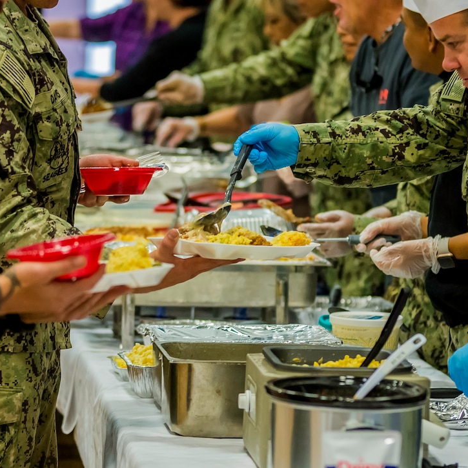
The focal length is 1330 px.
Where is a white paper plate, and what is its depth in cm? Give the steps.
Position in the image: (239, 251)
Opposite edges: (148, 238), (318, 245)
Size in the image = √((318 - 148)² + (245 - 238)²) = 170 px
Physical size ≈ 30.0 cm
Depth = focal length × physical size / size in the image = 1330 × 30.0 / 170 = 234.7 cm
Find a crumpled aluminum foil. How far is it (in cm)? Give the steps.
Position in the image: (241, 334)
Opposite edges: (142, 332), (339, 339)
Size in the image = √((339 - 142)² + (339 - 332)²) = 197 px
Physical size ≈ 37.2 cm
Depth = focal length × physical size / size in the image = 1330 × 37.2 / 197 = 251.1 cm
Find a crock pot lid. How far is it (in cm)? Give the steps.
Position in the image: (345, 391)
Opposite edges: (265, 387), (425, 396)
Size in the image = √((425 - 265)² + (396 - 387)²) = 160 px
Physical size ≈ 23.9 cm
Depth = focal length × physical size / size in the image = 1330 × 23.9 / 160 = 198.7 cm
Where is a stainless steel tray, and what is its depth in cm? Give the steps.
Position in the image: (203, 387)
Opposite edges: (199, 436), (206, 343)
Size in the image = √((206 - 199)² + (436 - 343)²) = 93 px
Physical size ≈ 15.6 cm
Depth = focal length × physical size / size in the image = 1330 × 15.6 / 93 = 223.1 cm
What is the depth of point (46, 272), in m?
1.834
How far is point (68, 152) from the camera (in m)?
2.378
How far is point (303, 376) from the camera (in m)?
2.006
